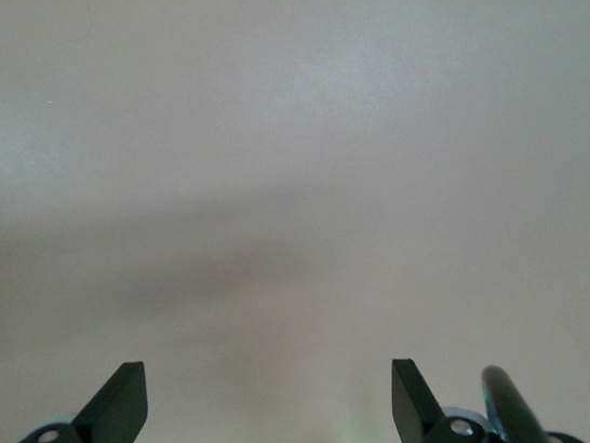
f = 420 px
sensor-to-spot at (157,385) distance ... 68 cm
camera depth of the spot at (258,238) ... 63 cm
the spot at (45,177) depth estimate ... 61 cm
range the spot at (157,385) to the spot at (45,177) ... 37 cm
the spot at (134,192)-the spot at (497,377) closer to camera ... The spot at (497,377)
